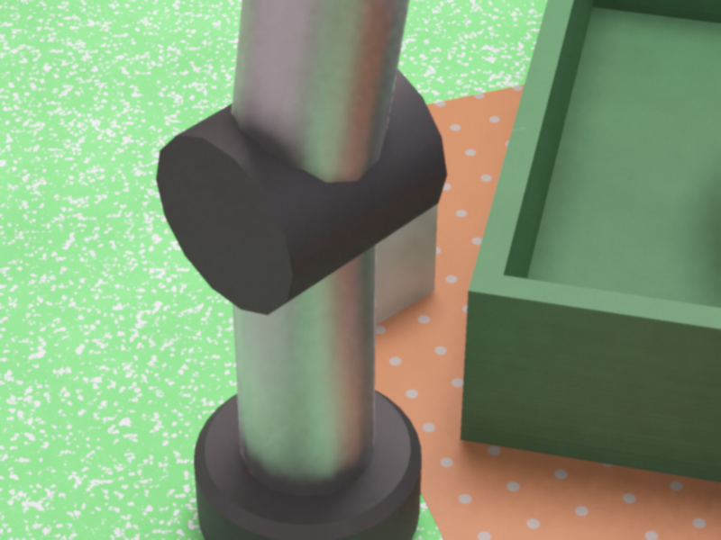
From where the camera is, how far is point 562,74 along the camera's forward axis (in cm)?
81.7

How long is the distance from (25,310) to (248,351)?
0.595 ft

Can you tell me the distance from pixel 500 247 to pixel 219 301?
0.141m

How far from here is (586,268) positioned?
798mm

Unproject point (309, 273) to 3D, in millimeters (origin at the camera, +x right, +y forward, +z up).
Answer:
(-15, 576, -1)

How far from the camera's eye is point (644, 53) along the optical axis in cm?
91.0

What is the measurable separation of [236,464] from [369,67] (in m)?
0.186

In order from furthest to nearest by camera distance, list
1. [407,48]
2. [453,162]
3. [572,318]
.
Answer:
[407,48], [453,162], [572,318]

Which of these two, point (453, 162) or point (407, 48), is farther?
point (407, 48)

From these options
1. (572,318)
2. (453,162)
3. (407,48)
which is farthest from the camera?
(407,48)

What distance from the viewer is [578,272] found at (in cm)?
79.6

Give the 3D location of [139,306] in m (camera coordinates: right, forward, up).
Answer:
(-0.088, 0.785, -0.015)

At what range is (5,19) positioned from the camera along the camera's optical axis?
935 mm

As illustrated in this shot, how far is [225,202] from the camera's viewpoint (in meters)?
0.575

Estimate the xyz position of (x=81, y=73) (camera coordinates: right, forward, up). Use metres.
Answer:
(-0.128, 0.903, 0.090)

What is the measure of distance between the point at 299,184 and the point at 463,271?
0.244 meters

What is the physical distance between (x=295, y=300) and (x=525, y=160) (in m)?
0.163

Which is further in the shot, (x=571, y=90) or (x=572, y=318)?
(x=571, y=90)

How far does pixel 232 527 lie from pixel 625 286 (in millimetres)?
212

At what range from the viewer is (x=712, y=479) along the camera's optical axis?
2.345 ft

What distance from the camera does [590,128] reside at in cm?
86.7

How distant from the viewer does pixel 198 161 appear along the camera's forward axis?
1.888 feet
